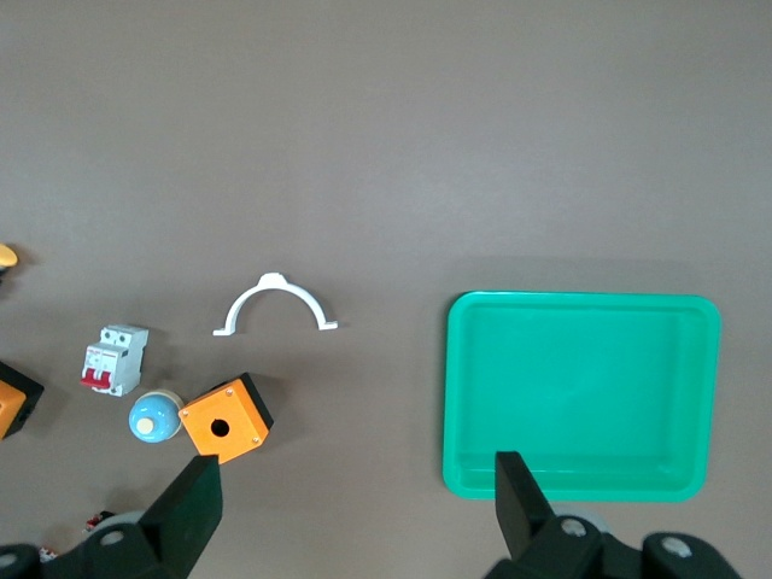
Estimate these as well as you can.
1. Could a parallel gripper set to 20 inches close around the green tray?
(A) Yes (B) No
A
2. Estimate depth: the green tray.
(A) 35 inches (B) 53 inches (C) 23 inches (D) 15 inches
C
